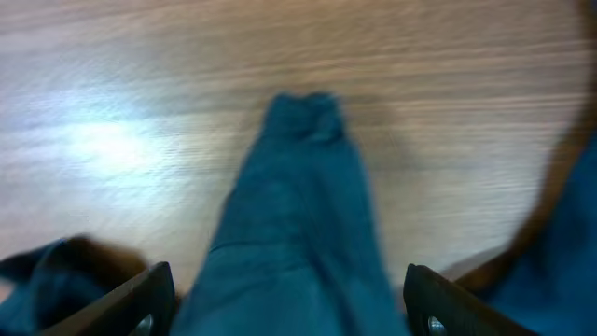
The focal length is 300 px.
The camera is separated from the spot at pixel <496, 166> by seven inches.
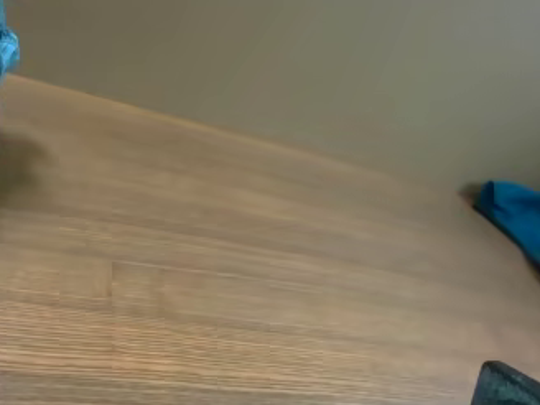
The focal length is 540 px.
The camera is separated from the spot at pixel <173, 206> by nineteen inches.
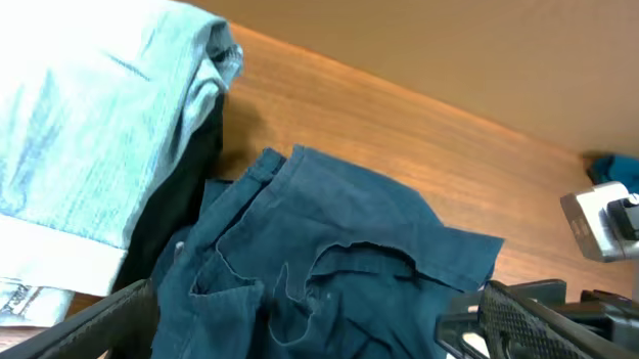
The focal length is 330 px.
The camera is separated from the spot at pixel <442, 150> by nineteen inches.
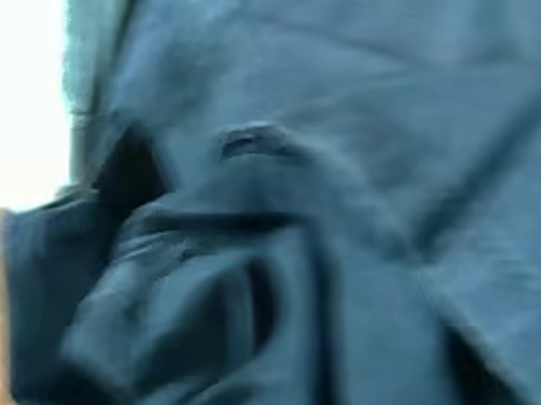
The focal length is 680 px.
The camera is separated from the spot at pixel <53, 28> by eleven inches.
